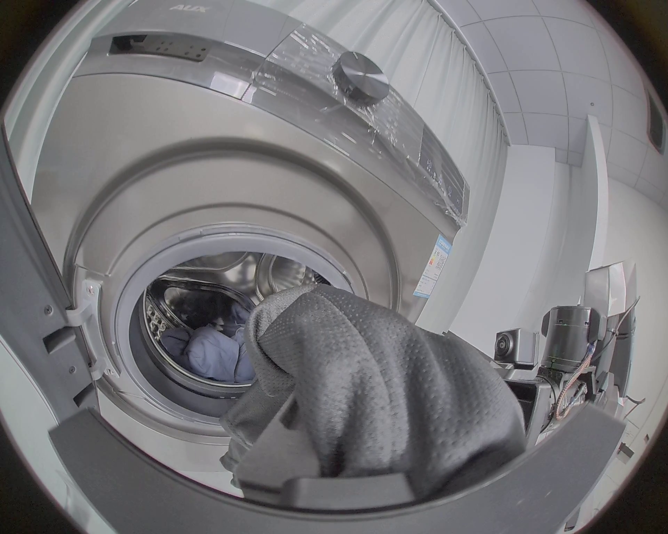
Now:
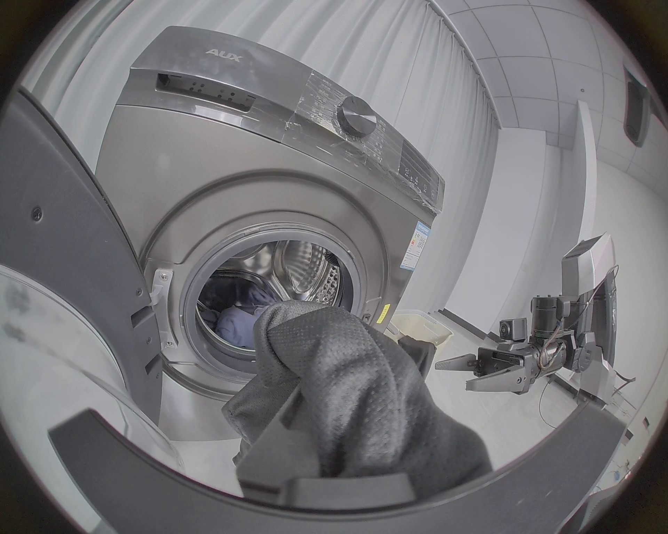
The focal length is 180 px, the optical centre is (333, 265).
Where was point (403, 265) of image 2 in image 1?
[417, 291]
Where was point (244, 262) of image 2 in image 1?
[225, 275]
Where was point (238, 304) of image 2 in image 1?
[219, 320]
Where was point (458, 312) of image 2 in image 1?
[462, 335]
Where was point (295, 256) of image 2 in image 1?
[285, 270]
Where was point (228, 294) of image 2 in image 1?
[208, 308]
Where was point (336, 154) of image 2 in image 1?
[330, 124]
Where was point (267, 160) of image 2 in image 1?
[219, 126]
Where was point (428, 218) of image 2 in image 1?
[451, 231]
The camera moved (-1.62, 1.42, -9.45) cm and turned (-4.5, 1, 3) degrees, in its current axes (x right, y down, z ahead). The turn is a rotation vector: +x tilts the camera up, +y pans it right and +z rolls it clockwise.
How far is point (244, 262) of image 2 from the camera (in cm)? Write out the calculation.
Match in image 1: (225, 275)
Lens distortion: too large to triangulate
Depth by eye ≈ 50.0 cm
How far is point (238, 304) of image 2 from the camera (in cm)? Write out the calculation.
Match in image 1: (219, 320)
Lens distortion: too large to triangulate
Depth by eye ≈ 58.9 cm
